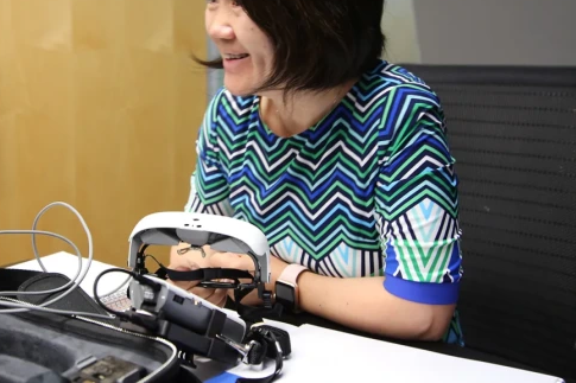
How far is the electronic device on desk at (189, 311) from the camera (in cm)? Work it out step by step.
Opposite edges: (93, 295), (270, 295)
Real size ~ 19.6 cm
Size in pixels = 270 - 93 = 177 px
Focal length ~ 640 px
Distance = focal length * real size / size in pixels = 640 * 19.6 / 177 = 70.9 cm
